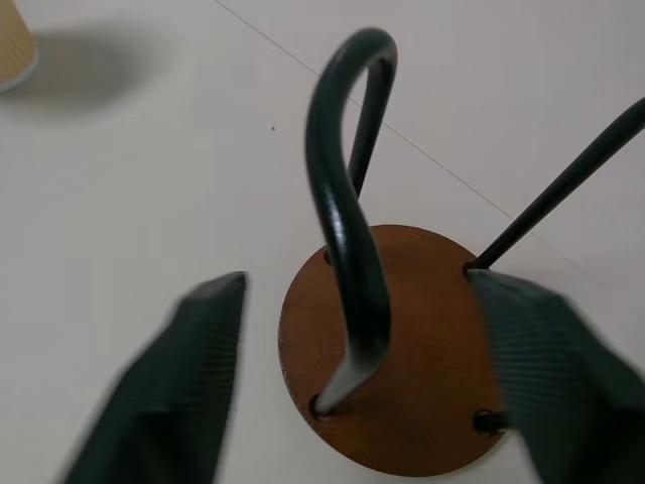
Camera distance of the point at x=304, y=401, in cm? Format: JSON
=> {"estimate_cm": 15.2}
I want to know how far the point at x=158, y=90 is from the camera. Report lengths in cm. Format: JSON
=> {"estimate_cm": 24.3}
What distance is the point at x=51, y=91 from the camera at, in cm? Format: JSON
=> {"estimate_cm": 23.5}
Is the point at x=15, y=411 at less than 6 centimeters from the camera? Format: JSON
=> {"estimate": false}
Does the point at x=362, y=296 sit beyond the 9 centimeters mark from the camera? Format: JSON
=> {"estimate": false}
